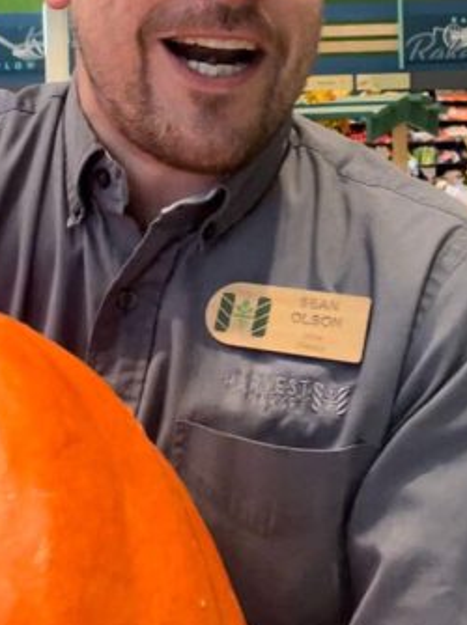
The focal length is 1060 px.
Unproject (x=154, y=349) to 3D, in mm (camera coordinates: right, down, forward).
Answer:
(-77, 36, 1038)

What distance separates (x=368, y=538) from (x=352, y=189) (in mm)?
391

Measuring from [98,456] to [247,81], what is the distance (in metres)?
0.49

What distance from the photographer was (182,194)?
1115 millimetres

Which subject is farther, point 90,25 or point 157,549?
point 90,25

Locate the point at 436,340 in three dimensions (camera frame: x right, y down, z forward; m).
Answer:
(0.18, 0.03, 0.97)

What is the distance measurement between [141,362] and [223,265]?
0.13m

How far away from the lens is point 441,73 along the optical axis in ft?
52.2

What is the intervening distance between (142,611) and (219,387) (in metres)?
0.42

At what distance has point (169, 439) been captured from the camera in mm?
1027

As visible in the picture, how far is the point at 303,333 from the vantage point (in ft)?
3.36

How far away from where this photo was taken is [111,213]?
1104mm

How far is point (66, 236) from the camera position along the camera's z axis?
110cm

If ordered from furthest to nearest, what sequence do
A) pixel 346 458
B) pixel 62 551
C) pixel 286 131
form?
pixel 286 131
pixel 346 458
pixel 62 551

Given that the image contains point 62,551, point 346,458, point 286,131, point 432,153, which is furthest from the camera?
point 432,153

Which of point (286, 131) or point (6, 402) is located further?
point (286, 131)

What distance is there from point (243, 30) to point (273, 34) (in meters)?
0.04

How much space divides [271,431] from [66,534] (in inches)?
16.9

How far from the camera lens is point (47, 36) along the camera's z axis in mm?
10552

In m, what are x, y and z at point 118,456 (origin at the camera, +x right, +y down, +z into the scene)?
(-0.07, 0.09, 0.70)

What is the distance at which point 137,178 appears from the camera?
44.2 inches

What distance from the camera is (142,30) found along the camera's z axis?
1.03m
